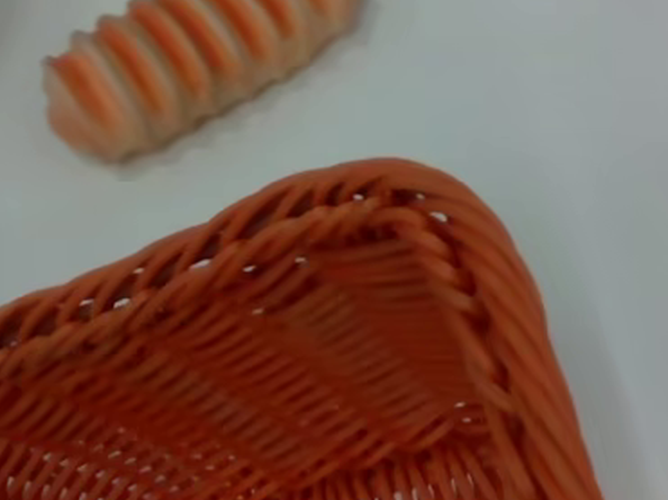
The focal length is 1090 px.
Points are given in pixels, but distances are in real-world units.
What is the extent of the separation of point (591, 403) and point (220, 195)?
0.164 metres

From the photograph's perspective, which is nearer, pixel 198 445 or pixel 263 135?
pixel 198 445

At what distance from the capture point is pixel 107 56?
1.394 feet

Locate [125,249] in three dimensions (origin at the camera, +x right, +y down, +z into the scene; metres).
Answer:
(-0.081, 0.000, 0.422)

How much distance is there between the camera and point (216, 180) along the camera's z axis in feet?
1.442

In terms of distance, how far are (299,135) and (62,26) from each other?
0.127 metres

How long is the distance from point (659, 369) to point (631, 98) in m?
0.127

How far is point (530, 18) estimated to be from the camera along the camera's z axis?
48.4cm

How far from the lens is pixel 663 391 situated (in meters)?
0.380

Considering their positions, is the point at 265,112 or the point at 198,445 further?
the point at 265,112

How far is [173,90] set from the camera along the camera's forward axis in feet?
1.401

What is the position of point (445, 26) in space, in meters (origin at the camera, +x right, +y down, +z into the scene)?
(0.049, -0.099, 0.483)

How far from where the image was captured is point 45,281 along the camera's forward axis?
41.5cm

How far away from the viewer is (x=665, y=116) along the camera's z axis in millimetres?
450

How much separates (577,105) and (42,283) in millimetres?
227

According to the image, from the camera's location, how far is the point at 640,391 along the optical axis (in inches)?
14.97

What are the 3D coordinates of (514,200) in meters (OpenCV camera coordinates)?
(0.070, -0.019, 0.428)

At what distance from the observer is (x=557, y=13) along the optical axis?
48.5cm

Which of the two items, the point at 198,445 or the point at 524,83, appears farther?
the point at 524,83

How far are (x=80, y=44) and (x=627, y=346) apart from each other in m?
0.238

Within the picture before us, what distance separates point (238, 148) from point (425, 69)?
8.9 cm
